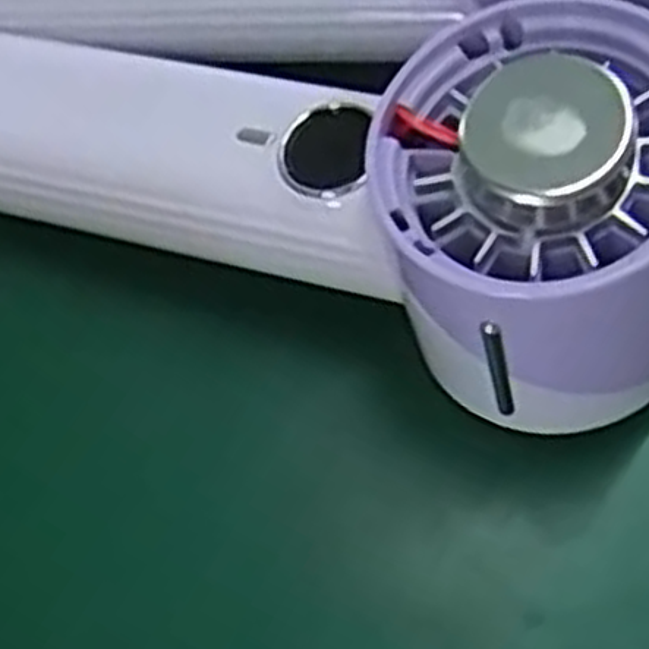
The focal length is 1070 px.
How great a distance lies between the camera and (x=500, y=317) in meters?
0.19

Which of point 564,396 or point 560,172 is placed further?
point 564,396

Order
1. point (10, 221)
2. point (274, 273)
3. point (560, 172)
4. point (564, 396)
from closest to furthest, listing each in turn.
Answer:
point (560, 172) < point (564, 396) < point (274, 273) < point (10, 221)

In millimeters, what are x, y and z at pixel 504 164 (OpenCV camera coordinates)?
(31, -27, 190)

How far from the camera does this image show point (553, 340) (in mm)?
192

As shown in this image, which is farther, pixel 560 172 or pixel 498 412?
pixel 498 412

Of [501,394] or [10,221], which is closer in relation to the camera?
[501,394]

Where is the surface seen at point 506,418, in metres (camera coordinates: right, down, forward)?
(0.039, 0.020, 0.227)

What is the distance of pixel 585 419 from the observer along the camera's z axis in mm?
223

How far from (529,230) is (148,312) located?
116 mm

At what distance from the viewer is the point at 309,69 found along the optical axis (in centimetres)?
24.9

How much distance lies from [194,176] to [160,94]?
0.03 metres

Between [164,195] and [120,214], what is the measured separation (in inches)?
0.55

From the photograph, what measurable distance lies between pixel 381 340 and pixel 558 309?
0.220 ft

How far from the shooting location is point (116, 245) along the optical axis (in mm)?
255

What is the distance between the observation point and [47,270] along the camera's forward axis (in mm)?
277

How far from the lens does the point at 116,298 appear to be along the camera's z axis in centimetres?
27.4

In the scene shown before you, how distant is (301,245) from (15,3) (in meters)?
0.10

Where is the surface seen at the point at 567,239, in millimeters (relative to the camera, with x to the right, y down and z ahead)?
(43, -15, 192)

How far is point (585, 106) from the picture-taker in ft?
0.62

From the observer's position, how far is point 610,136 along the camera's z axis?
187 millimetres

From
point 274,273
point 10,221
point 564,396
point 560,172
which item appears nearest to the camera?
point 560,172
